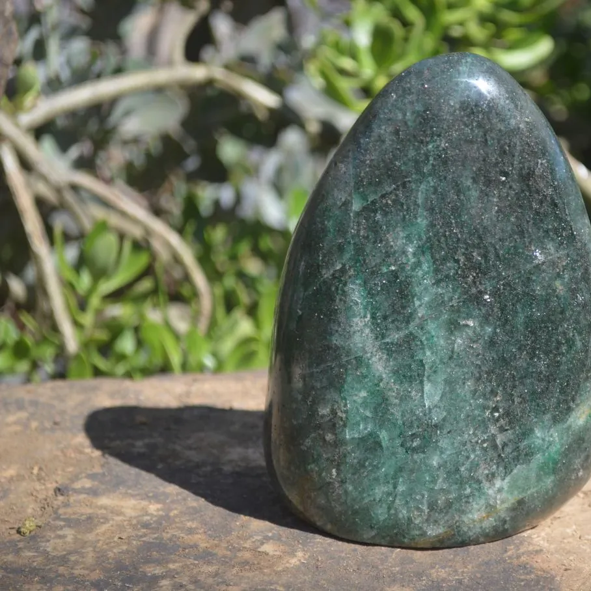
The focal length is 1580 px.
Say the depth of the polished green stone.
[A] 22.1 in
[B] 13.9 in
A
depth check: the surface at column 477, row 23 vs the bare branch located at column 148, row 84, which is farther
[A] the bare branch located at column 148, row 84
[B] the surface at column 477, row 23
B
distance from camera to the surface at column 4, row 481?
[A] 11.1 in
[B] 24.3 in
B
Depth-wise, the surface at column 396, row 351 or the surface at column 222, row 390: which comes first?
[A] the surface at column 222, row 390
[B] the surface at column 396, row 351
B
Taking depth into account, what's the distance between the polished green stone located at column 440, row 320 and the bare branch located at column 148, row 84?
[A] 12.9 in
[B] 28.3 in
A
